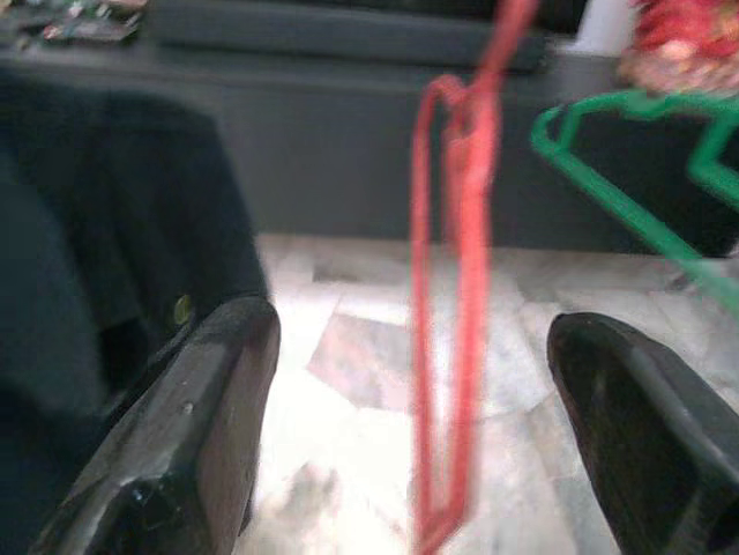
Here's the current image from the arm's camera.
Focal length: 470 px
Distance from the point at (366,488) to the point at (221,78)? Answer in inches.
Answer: 30.3 inches.
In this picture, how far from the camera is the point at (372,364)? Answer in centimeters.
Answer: 105.0 centimeters.
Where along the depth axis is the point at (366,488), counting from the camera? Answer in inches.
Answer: 32.7 inches.
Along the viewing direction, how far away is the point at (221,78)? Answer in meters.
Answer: 0.821 meters.
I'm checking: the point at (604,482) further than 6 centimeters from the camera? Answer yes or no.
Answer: Yes.
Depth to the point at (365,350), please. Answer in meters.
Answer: 1.080 meters.
